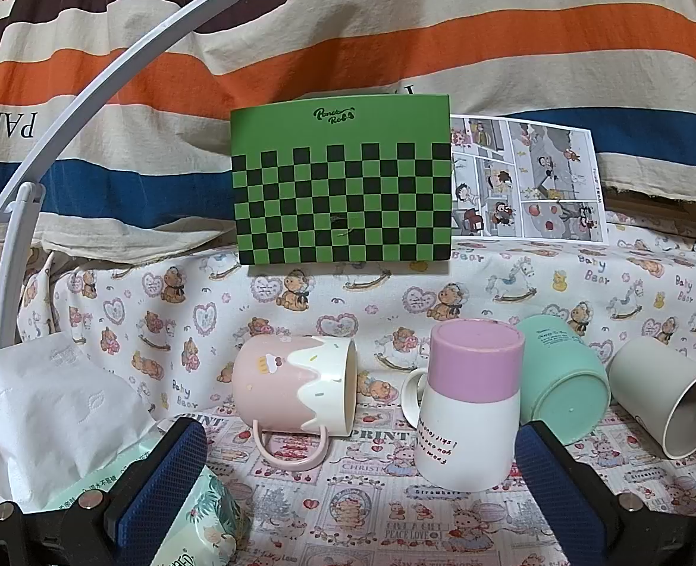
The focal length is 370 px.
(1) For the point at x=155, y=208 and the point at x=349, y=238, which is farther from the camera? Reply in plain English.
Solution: The point at x=155, y=208 is farther.
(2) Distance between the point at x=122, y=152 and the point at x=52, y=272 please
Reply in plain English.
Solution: That's roughly 7.0 inches.
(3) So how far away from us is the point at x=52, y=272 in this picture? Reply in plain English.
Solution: Estimated at 13.4 inches.
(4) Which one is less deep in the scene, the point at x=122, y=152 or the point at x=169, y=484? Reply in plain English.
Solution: The point at x=169, y=484 is closer to the camera.
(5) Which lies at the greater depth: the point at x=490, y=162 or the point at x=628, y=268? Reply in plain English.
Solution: The point at x=490, y=162 sits farther back.
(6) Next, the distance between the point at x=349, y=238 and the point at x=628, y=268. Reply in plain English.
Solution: Looks like 10.5 inches.
